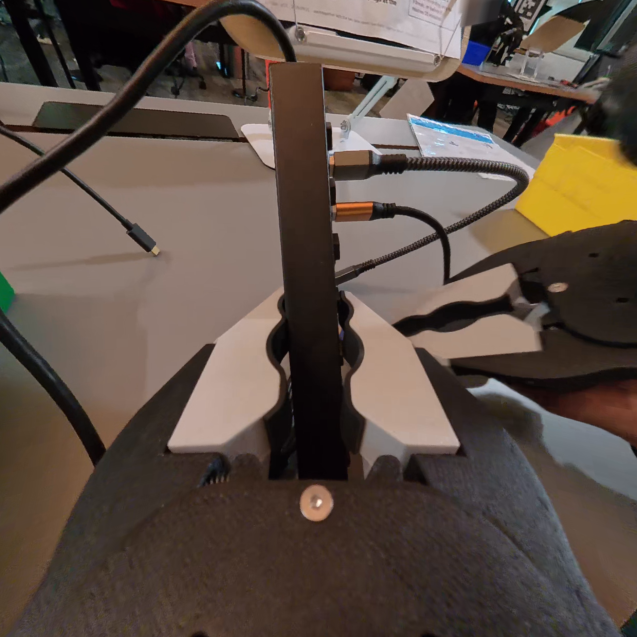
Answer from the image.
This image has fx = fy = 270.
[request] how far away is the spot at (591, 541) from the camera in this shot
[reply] 6.3 inches
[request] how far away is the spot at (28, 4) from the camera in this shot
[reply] 60.9 inches
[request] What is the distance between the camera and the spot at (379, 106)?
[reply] 137.6 inches
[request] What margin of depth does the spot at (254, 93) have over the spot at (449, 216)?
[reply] 100.5 inches
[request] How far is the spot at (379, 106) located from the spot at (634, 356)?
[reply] 174.0 inches
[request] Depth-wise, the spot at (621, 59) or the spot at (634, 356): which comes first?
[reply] the spot at (621, 59)
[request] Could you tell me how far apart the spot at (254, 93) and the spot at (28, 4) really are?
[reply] 71.2 inches
